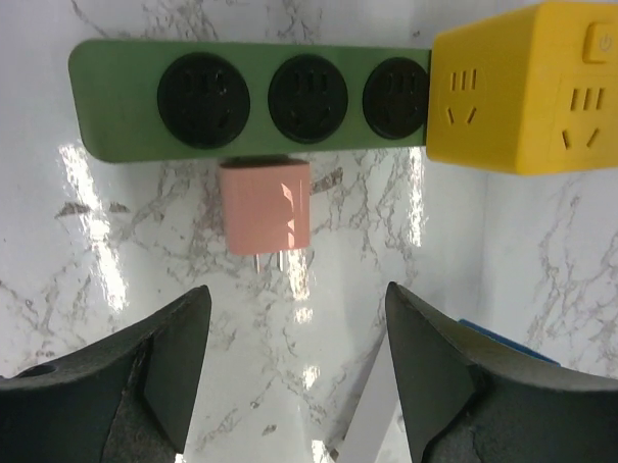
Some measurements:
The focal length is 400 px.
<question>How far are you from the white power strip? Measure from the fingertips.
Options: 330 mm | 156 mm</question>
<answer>156 mm</answer>
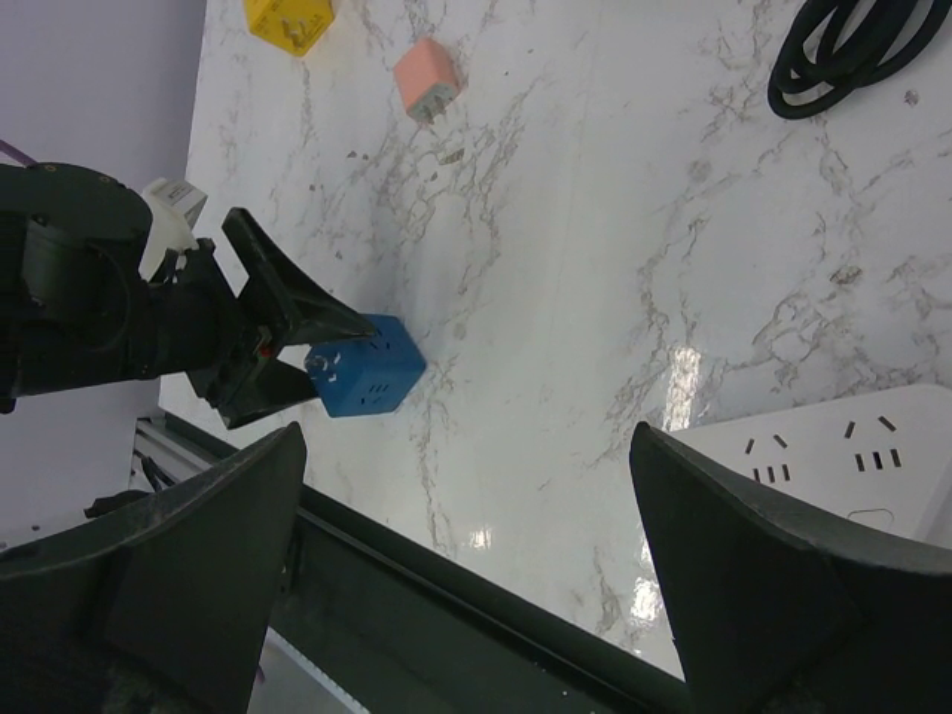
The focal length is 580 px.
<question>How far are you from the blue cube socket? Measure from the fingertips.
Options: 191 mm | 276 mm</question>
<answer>276 mm</answer>
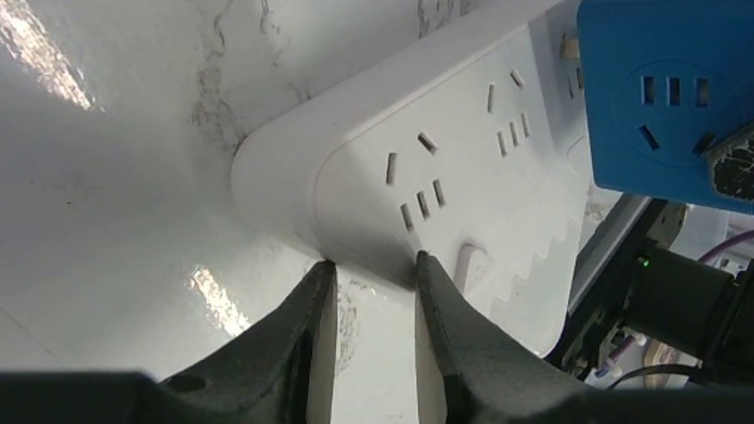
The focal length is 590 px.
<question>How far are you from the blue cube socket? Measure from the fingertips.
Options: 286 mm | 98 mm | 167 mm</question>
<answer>98 mm</answer>
